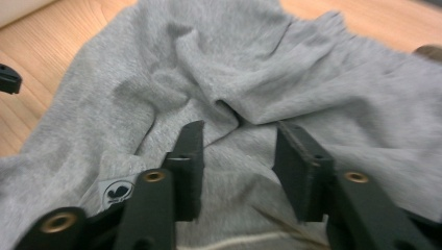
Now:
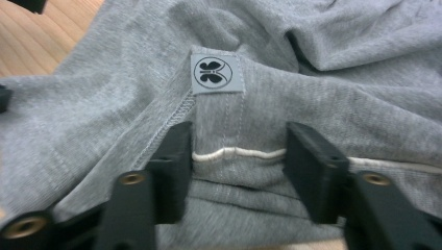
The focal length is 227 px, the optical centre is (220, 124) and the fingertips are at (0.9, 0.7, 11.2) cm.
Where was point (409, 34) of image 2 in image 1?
[326, 92]
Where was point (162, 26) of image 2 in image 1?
[108, 105]
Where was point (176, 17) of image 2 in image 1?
[122, 93]
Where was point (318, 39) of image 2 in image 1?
[247, 102]
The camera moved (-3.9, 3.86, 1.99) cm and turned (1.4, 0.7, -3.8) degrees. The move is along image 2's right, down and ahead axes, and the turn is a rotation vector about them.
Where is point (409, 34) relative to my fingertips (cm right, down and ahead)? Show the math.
Same point in image 1: (326, 92)
Lens distortion: small
Without the rotation = (326, 92) rotated by (-1.4, -0.7, 3.8) degrees = (324, 105)
Shift in x = 324 - 409 = -85 px
Pixels from centre = 324 - 220 = 104 px
Depth = (focal length * move right - pixels from centre * move ahead) / shift = (227 * (-3.9) - 104 * 1.99) / (-85) = (-885.3 - 206.96) / (-85) = -1092.26 / (-85) = 12.9 cm
Right of the camera = (x - centre x) * depth / focal length = (409 - 220) * 12.9 / 227 = 10.7 cm
Down from the camera = (y - centre y) * depth / focal length = (34 - 124) * 12.9 / 227 = -5.1 cm
Offset = (right, down, depth) - fingertips = (10.7, -5.1, 12.9) - (0.9, 0.7, 11.2) = (9.8, -5.8, 1.7) cm
Between the fingers? no
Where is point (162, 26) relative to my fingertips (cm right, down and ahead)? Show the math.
Same point in image 1: (108, 105)
Lens distortion: small
Without the rotation = (108, 105) rotated by (-1.4, -0.7, 3.8) degrees = (106, 103)
Shift in y = 103 - 26 = 77 px
Pixels from centre = 103 - 124 = -21 px
Depth = (focal length * move down - pixels from centre * move ahead) / shift = (227 * 3.86 - (-21) * 1.99) / 77 = (876.22 - (-41.79)) / 77 = 918.01 / 77 = 11.9 cm
Right of the camera = (x - centre x) * depth / focal length = (162 - 220) * 11.9 / 227 = -3.0 cm
Down from the camera = (y - centre y) * depth / focal length = (26 - 124) * 11.9 / 227 = -5.1 cm
Offset = (right, down, depth) - fingertips = (-3.0, -5.1, 11.9) - (0.9, 0.7, 11.2) = (-3.9, -5.8, 0.7) cm
Between the fingers? no
